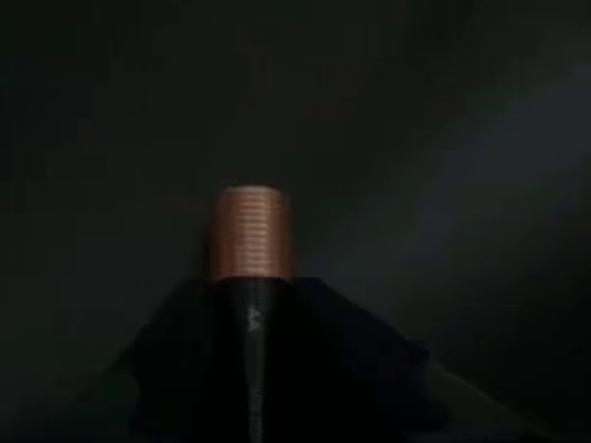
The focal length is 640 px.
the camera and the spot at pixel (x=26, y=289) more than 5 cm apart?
Yes

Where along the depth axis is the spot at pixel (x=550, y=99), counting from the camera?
Approx. 13.7 cm

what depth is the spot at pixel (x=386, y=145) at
Approx. 12.5 cm

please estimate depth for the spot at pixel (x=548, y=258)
Approx. 12.2 cm

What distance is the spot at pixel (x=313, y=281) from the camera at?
Approx. 10.7 cm

